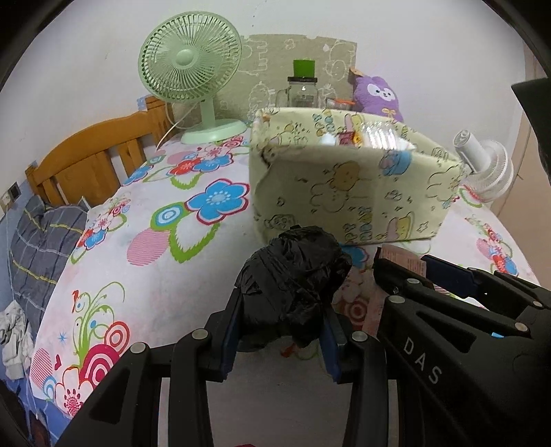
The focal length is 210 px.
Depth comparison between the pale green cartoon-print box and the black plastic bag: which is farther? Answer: That's the pale green cartoon-print box.
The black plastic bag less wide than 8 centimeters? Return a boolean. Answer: true
